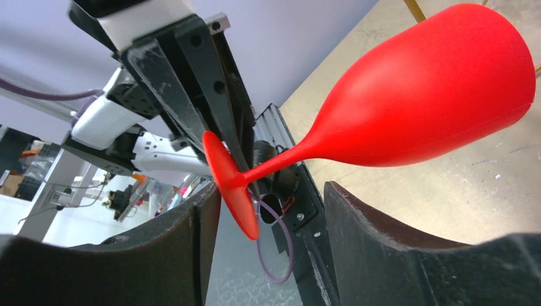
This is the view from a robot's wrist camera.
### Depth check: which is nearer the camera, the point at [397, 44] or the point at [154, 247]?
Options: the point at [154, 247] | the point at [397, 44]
the point at [154, 247]

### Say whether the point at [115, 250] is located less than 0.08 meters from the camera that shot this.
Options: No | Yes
Yes

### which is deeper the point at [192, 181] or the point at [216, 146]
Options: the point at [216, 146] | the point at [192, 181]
the point at [192, 181]

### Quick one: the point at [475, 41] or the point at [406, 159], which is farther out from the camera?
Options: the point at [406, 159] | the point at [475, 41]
the point at [406, 159]

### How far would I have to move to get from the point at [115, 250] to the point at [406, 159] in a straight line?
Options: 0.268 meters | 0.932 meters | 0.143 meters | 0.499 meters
0.143 meters

